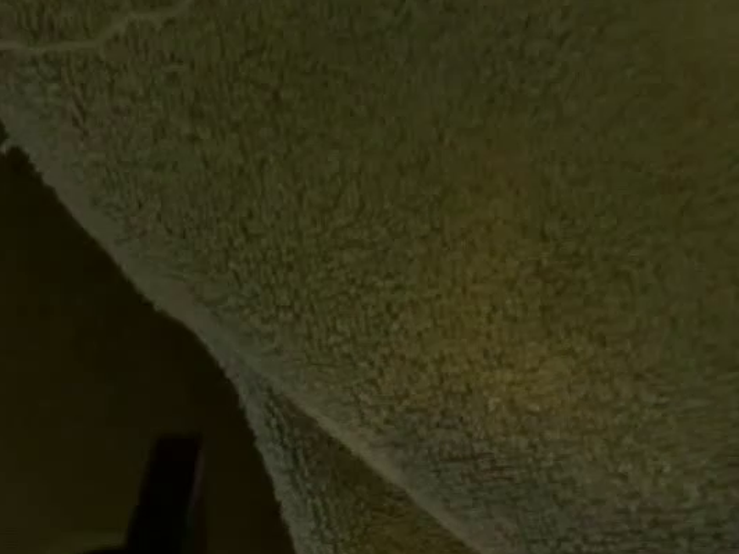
> What's the z-distance of the point at (522, 275) from the camera? In millimeters, please. Answer in a sentence.
The distance from the camera to the point at (522, 275) is 192 millimetres.
> For this image, determine the depth of the point at (646, 504). In millimeters, please. Answer in a sentence.
From where the picture was taken, the point at (646, 504) is about 192 millimetres away.
> depth from camera for the point at (85, 29)
In millimeters, please. Answer in a sentence.
The depth of the point at (85, 29) is 191 millimetres.
> Give the depth of the point at (707, 54) relative to the camera. In millimeters, please. Answer in a sentence.
The camera sees the point at (707, 54) at a depth of 193 millimetres.
> Estimate the true distance between the point at (522, 275) and the point at (652, 368). In millimeters, please. Answer in a sentence.
The real-world distance between the point at (522, 275) and the point at (652, 368) is approximately 29 millimetres.
> Am I right that the point at (78, 277) is closer to the camera than the point at (522, 46), or not? True or false?
False.
> Depth of the point at (652, 368) from the viewer? In millimeters, please. Answer in a sentence.
Seen from the camera, the point at (652, 368) lies at a depth of 191 millimetres.
